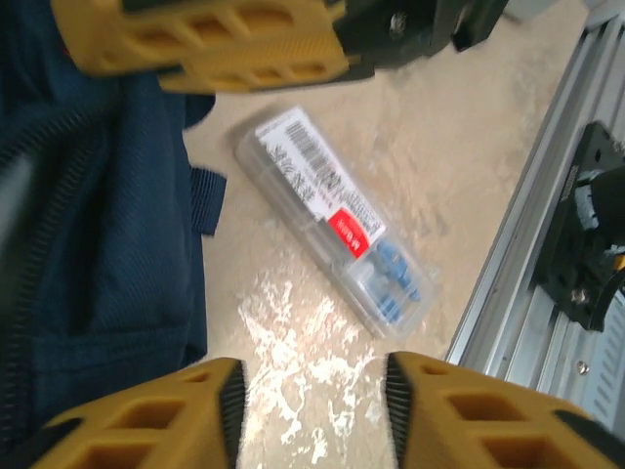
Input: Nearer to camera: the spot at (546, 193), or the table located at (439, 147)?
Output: the table located at (439, 147)
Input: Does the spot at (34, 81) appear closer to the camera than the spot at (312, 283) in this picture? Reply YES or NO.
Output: YES
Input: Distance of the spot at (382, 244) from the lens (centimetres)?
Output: 19.5 centimetres
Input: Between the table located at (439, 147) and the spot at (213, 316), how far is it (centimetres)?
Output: 18.1 centimetres
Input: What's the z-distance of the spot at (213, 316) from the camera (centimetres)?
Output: 16.3 centimetres
